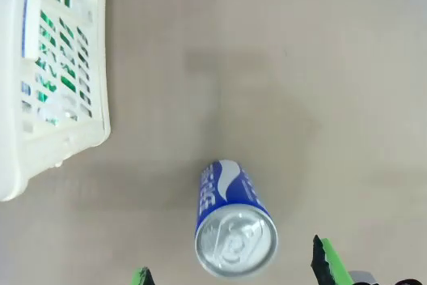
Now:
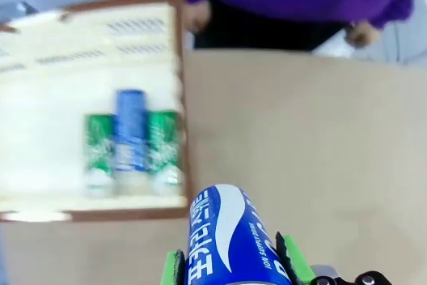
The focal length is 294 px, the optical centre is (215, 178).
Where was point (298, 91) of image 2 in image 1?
out of view
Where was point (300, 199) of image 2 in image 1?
[307, 143]
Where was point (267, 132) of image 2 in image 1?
[249, 21]
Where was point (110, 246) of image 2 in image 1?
[15, 211]
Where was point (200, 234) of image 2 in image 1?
moved
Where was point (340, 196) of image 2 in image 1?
[376, 143]
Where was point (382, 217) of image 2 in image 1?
out of view
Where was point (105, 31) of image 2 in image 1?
out of view
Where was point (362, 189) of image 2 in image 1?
[413, 134]
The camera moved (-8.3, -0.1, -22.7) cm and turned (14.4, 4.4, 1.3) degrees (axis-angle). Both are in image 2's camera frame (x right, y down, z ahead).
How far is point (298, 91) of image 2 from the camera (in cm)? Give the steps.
In image 1: out of view, so can't triangulate
Estimated depth ≈ 52.0 cm
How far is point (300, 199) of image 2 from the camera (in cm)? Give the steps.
In image 1: (307, 143)
Lens distortion: small
Corrected for the turn = (307, 143) rotated by (-14.4, -4.4, -1.3) degrees = (283, 215)
Parallax in x = 283 - 300 = -17 px
Pixels from centre = 283 - 215 = 68 px
Depth = (focal length · move right - pixels from centre · move ahead) / parallax = (294 · (-8.3) - 68 · (-22.7)) / (-17) = (-2440.2 - (-1543.6)) / (-17) = -896.6 / (-17) = 52.7 cm
